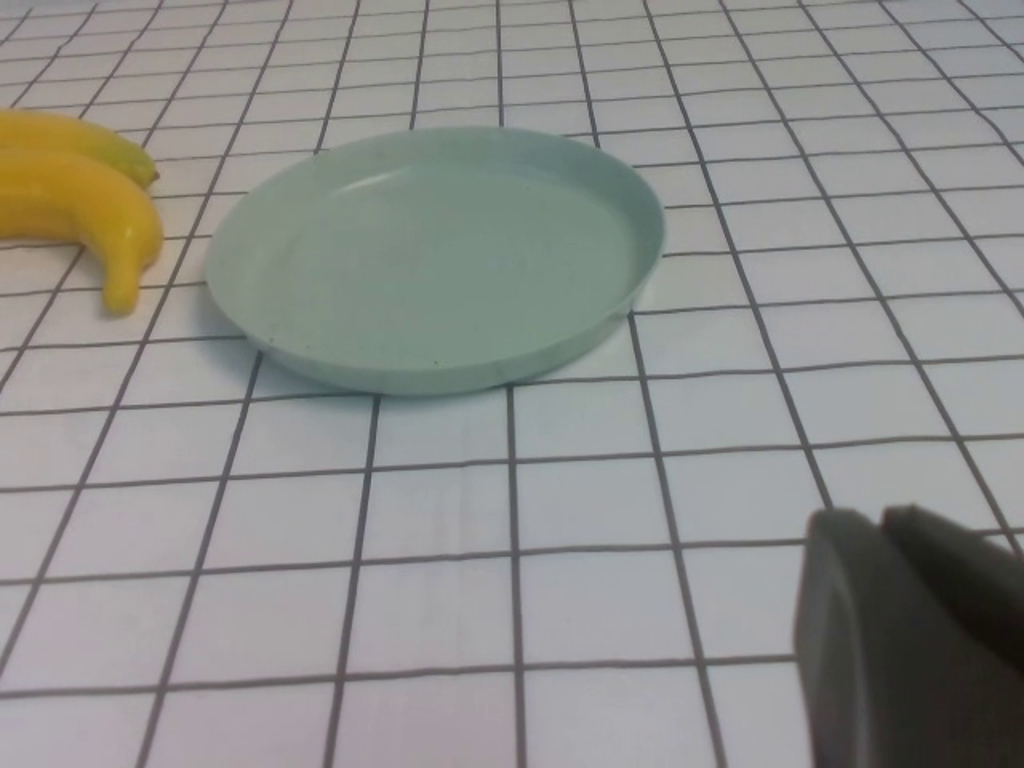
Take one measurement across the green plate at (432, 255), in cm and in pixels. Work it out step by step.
Physical size: about 18.2 cm
Opposite edges: (207, 262), (658, 262)
Size in the image = 658 - 207 = 451 px
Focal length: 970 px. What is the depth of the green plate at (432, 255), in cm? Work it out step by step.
Distance from the camera = focal length * physical size / size in the image = 970 * 18.2 / 451 = 39.1 cm
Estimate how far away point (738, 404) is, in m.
0.340
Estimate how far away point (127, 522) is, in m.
0.310
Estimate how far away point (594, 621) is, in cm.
27.2
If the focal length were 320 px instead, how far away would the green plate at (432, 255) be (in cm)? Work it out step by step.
Distance from the camera = focal length * physical size / size in the image = 320 * 18.2 / 451 = 12.9 cm
